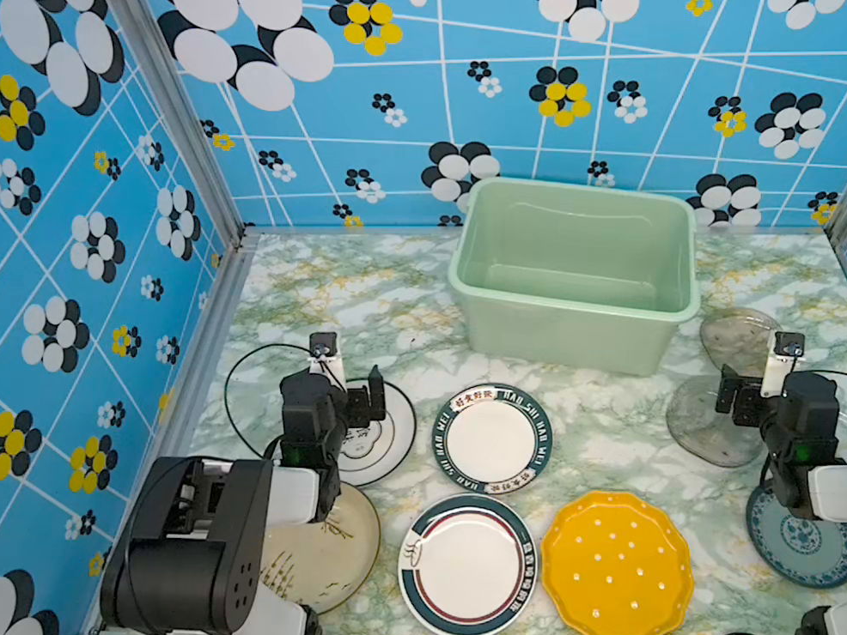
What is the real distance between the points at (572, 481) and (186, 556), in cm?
56.7
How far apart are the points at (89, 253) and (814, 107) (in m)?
1.131
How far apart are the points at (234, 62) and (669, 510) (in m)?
0.938
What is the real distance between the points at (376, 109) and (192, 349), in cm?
53.4
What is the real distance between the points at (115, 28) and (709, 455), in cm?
105.6
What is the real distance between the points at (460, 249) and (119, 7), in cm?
58.7
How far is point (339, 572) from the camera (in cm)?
82.5
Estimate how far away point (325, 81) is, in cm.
102.3
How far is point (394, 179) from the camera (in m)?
1.186
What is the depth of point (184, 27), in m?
0.953
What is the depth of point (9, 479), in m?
0.717
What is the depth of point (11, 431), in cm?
71.8
